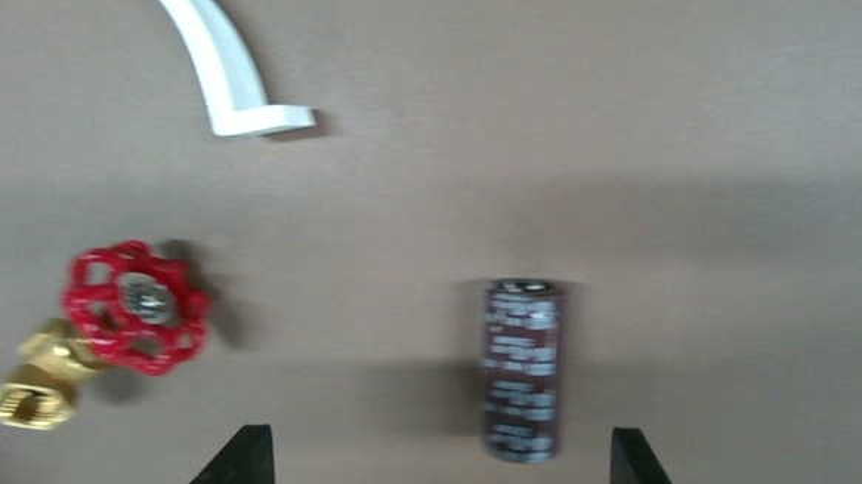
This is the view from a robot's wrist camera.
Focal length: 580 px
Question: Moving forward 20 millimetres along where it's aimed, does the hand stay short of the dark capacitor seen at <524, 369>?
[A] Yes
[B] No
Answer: A

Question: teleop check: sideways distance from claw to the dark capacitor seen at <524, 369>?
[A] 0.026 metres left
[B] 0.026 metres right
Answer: B

